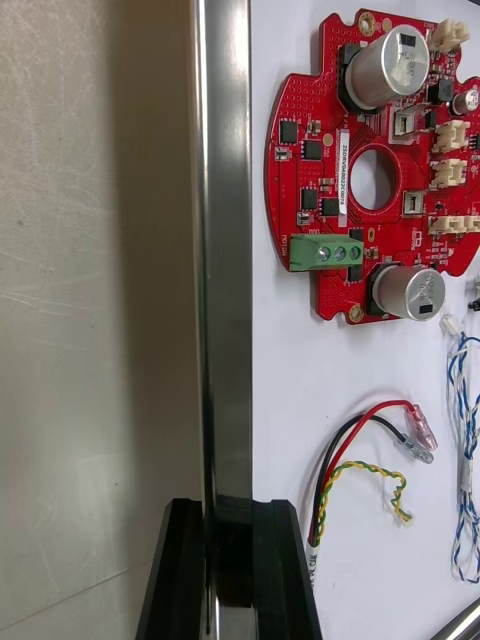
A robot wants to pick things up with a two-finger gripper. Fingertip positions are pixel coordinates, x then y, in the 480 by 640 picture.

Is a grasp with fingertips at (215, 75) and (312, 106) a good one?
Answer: No

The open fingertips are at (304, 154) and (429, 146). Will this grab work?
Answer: No

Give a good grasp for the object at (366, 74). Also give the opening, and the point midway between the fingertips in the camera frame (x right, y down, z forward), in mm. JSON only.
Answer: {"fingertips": [[351, 6], [384, 142]], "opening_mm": 42, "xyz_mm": [46, -80, 130]}

